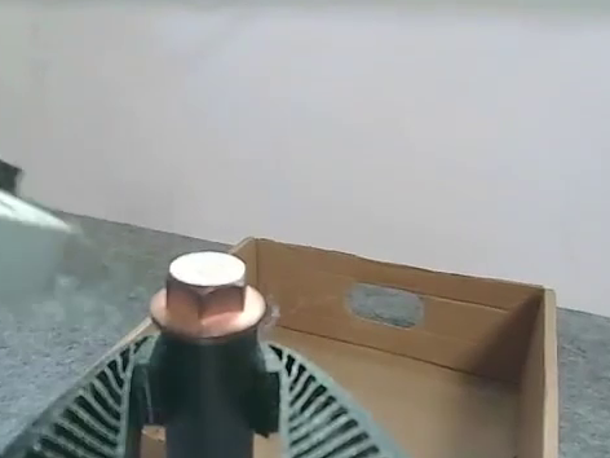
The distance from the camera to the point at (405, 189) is 0.471 m.
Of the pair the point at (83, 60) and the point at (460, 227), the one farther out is the point at (83, 60).
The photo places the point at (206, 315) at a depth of 0.102 m.
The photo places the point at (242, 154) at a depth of 0.519 m.
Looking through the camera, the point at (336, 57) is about 0.455 m away.
